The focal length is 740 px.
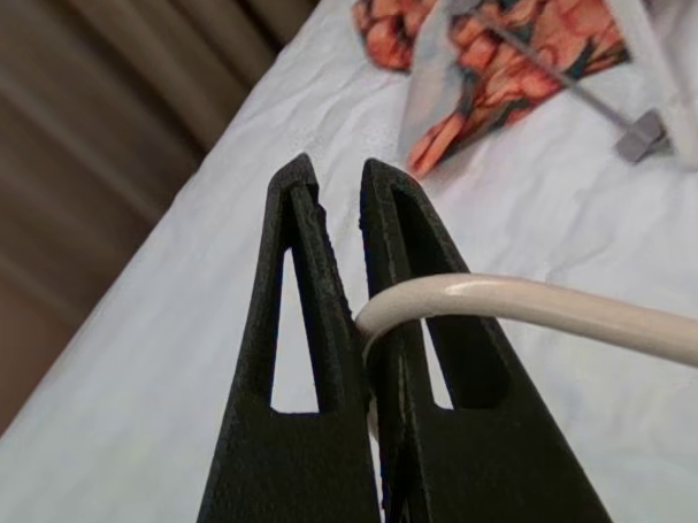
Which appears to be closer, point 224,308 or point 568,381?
point 568,381

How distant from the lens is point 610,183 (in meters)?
0.69

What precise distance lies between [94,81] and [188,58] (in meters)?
0.22

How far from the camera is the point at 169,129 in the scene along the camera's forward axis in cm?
173.1

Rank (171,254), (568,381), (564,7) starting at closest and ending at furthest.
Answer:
(568,381), (564,7), (171,254)

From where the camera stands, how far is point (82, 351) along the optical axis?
3.233 feet

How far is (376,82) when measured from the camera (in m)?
0.94

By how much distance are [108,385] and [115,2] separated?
880mm

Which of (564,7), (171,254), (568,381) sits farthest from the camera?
(171,254)

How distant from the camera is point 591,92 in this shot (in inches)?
29.62

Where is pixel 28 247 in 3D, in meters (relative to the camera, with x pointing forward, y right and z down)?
(1.576, -0.709, -0.030)

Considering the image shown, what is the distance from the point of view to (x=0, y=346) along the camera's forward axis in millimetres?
1580

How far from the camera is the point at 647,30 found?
2.279ft

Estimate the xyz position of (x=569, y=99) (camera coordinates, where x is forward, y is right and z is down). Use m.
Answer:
(0.765, 0.224, -0.167)

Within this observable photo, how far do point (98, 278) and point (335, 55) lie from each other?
94.0 cm

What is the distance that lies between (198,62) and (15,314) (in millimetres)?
691

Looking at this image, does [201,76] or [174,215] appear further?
[201,76]

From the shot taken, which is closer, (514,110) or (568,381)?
(568,381)

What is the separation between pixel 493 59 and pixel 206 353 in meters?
0.46

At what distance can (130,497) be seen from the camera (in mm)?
787

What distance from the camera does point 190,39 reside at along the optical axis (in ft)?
5.27

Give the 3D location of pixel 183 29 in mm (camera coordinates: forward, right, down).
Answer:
(1591, -371, -517)

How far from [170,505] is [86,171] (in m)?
1.06
